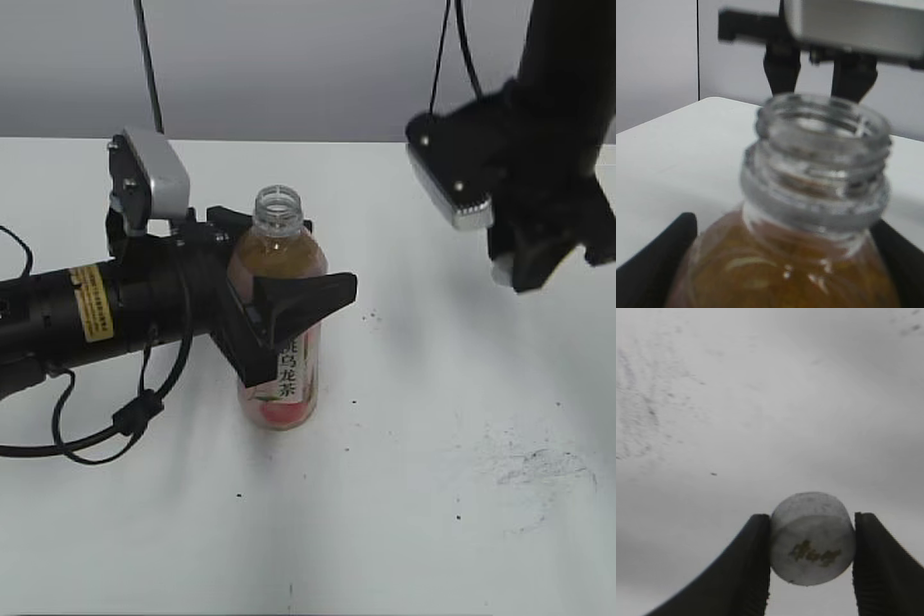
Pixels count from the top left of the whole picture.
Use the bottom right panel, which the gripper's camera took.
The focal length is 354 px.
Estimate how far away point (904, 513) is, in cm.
25.6
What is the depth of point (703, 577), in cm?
8.2
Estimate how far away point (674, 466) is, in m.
0.240
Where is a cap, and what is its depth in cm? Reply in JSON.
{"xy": [812, 538], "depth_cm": 10.8}
